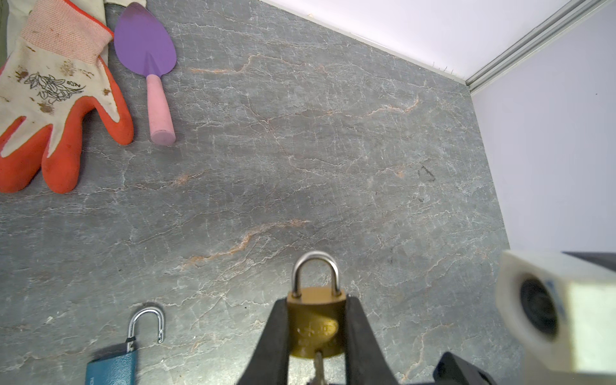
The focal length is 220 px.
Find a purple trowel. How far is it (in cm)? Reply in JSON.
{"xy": [142, 40], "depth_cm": 31.0}
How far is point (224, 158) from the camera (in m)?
0.317
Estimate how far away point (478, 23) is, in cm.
51.8
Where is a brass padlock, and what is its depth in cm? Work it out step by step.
Pixel: (315, 305)
Opposite edges: (286, 304), (345, 304)
Size in pixels = 345 - 286 = 59 px
Actual size ~ 2.3 cm
Distance from the camera = focal length * actual size / size in pixels = 220 * 2.3 / 59 = 8.6 cm
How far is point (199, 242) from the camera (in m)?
0.276
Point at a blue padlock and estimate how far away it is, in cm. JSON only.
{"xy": [112, 371], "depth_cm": 20.9}
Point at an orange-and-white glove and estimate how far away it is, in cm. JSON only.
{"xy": [56, 81], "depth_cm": 25.3}
